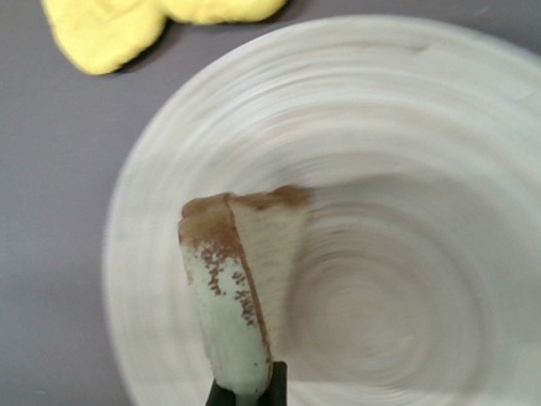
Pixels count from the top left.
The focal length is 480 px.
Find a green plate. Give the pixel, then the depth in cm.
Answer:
Not in this picture.
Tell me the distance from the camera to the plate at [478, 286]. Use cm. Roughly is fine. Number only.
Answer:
24
